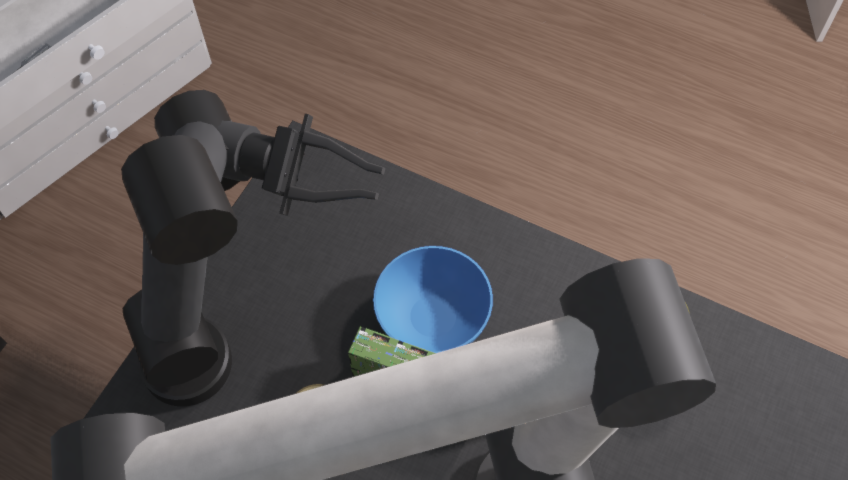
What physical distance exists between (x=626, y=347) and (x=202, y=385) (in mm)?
703

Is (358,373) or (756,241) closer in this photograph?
(358,373)

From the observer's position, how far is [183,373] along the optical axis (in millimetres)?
1319

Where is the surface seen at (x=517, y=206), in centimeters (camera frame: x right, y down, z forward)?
(21.2, -7.6, 228.7)

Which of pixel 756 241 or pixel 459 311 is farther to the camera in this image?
pixel 756 241

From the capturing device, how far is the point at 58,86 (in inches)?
76.25

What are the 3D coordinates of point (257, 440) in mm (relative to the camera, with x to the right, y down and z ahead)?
(-151, 182, 914)

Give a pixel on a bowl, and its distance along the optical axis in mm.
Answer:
[433, 298], 1464 mm

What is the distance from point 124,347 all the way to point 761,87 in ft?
5.25

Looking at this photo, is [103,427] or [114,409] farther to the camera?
[114,409]

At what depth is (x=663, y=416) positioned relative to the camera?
3.038 feet

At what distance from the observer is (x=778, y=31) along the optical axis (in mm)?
2525

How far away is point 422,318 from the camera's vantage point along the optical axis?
1.45 m

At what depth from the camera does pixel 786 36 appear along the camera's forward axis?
2.52 metres

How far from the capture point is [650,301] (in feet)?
2.88

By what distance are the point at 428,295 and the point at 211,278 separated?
0.32m

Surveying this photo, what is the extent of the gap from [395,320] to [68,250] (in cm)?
110.6

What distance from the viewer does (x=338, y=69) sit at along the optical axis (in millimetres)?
2481
